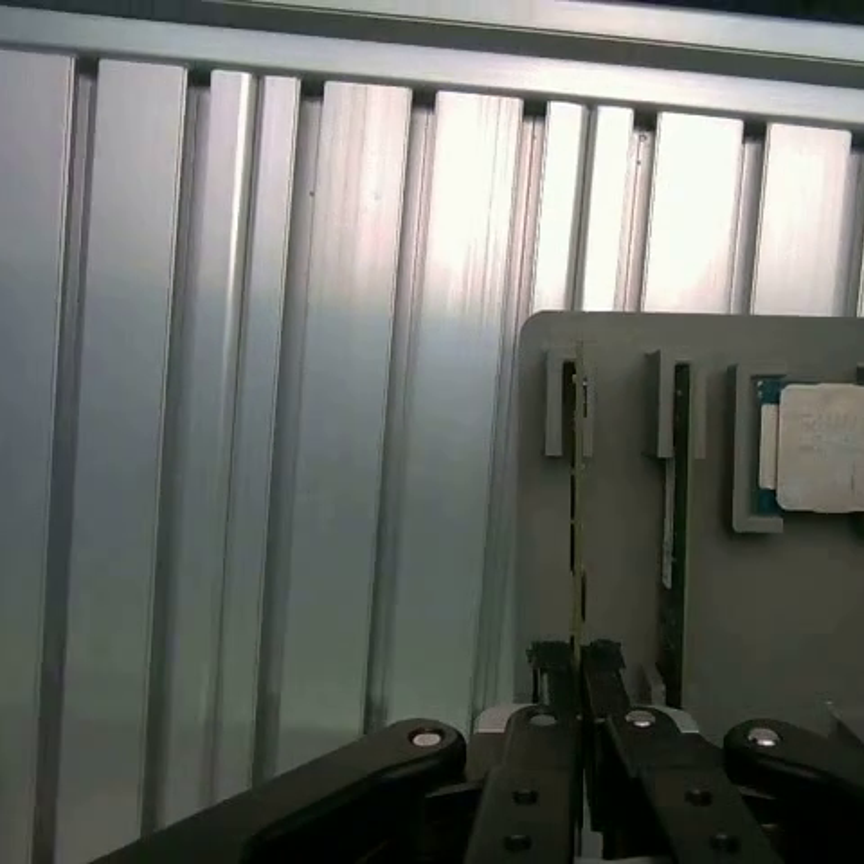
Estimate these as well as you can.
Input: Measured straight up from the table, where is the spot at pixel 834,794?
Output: 6.7 inches
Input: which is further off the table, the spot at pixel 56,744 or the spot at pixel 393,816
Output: the spot at pixel 393,816
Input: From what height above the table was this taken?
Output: 10.1 inches
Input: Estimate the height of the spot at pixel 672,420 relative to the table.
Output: 1.1 inches
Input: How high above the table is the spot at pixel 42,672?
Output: 0.0 inches
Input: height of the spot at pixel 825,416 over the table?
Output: 0.8 inches
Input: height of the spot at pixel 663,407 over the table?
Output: 1.1 inches
